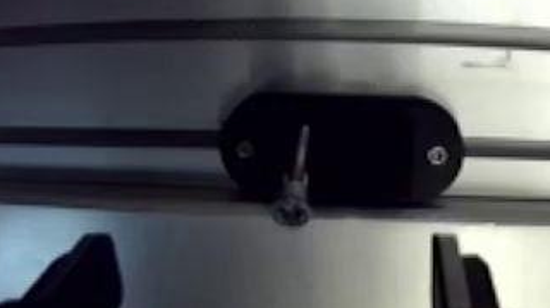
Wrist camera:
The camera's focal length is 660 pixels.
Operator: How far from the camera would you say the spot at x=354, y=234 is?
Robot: about 29 centimeters
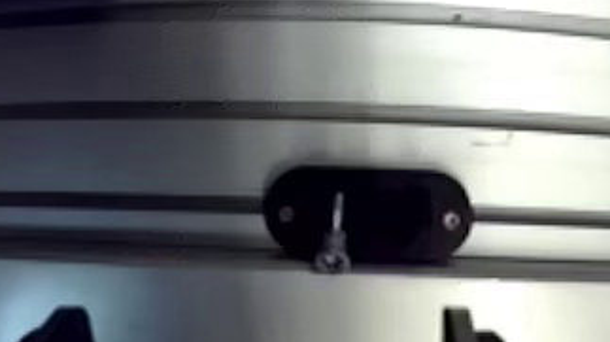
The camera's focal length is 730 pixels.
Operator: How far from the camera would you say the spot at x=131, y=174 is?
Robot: about 37 centimeters
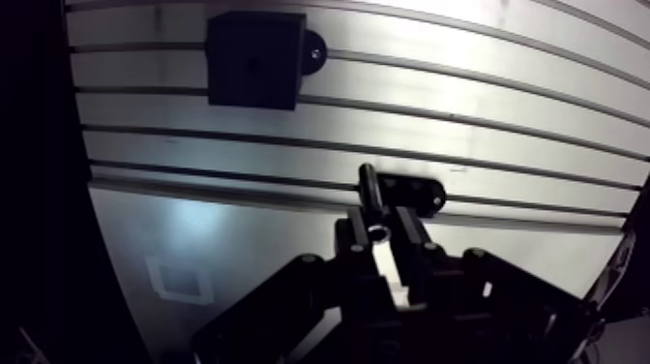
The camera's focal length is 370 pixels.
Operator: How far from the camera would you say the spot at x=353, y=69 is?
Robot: about 35 centimeters
